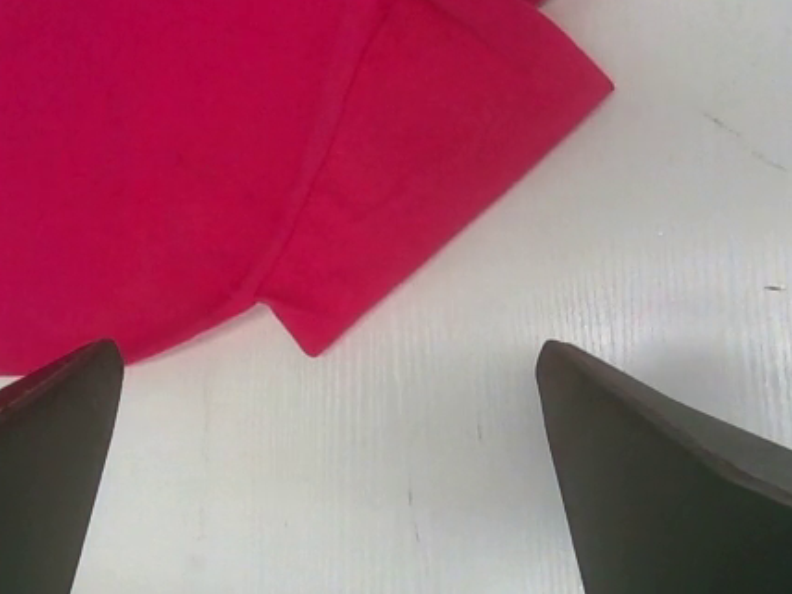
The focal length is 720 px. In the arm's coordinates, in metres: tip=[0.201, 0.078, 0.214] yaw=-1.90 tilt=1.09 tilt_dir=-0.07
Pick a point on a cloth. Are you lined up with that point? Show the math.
Cloth: pixel (213, 69)
Spot straight below the gripper: (525, 373)
Offset right in the image ≈ -0.174 m
Offset up in the image ≈ 0.181 m
Image right, in the arm's axes = (cos(yaw), sin(yaw)) = (cos(-1.90), sin(-1.90)) = (-0.323, -0.946)
Image up, in the arm's axes = (-sin(yaw), cos(yaw)) = (0.946, -0.323)
Move = offset right × image right + offset up × image up = -0.174 × (-0.323, -0.946) + 0.181 × (0.946, -0.323) = (0.227, 0.106) m
New position = tip + move = (0.201, 0.078) + (0.227, 0.106) = (0.428, 0.184) m
Length of the move = √(0.227² + 0.106²) = 0.251 m
Lined up (within 0.02 m)? 0.251 ≥ 0.02, so no
